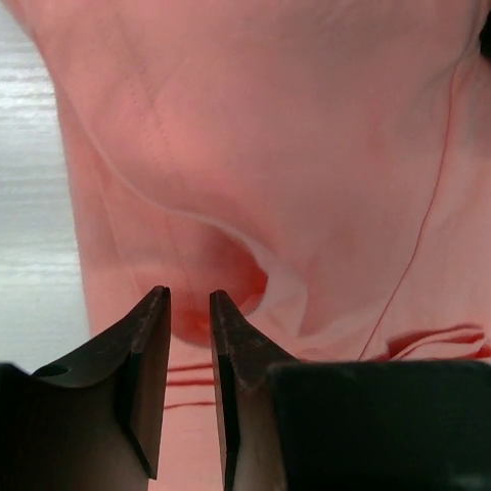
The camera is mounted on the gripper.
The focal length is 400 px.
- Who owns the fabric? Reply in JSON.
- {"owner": null, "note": "can't tell from the photo"}
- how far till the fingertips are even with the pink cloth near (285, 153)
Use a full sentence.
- Projected onto the approach axis, the distance from the fingertips to the pink cloth near (285, 153) comes to 57 millimeters.
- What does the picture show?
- A close-up from a gripper's camera shows its two dark jaws over rumpled pink fabric lying on a pale surface.
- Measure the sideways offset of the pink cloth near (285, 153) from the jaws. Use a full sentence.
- In the left-right direction, the pink cloth near (285, 153) is displaced from the claw by 40 millimeters to the right.
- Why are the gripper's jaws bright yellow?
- They aren't; they're black.
